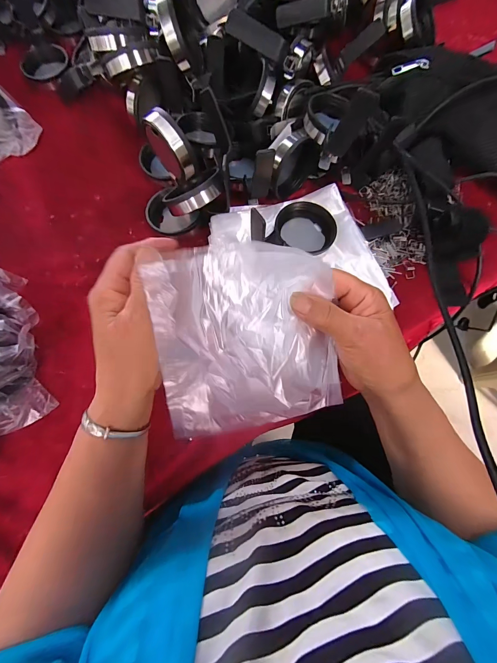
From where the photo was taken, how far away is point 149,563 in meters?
0.218

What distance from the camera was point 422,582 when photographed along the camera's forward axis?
0.566 feet

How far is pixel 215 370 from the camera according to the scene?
0.241 m

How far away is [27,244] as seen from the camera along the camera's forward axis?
0.375 m

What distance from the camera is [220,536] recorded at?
225 millimetres

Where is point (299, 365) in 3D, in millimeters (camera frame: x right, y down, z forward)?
(43, 29, 244)

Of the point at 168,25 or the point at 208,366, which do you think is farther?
the point at 168,25

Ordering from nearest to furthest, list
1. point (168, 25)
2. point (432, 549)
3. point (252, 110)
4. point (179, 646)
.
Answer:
1. point (179, 646)
2. point (432, 549)
3. point (168, 25)
4. point (252, 110)

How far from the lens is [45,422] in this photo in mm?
309

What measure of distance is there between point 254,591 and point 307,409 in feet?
0.432

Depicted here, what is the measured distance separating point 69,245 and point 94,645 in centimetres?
38.6

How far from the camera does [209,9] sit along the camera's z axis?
1.379 ft

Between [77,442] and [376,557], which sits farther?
[77,442]

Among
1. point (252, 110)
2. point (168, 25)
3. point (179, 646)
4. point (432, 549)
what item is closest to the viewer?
point (179, 646)

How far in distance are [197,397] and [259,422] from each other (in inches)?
2.35

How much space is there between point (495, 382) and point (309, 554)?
1082mm

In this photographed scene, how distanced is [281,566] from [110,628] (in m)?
0.114

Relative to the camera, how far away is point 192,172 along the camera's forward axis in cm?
31.9

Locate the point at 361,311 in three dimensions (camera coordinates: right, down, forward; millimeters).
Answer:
(91, -16, 234)

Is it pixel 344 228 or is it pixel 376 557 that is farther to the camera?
pixel 344 228

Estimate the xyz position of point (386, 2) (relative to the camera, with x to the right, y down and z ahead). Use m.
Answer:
(0.188, -0.448, 0.395)

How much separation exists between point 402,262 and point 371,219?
69 mm

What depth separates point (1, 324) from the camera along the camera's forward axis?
283 mm
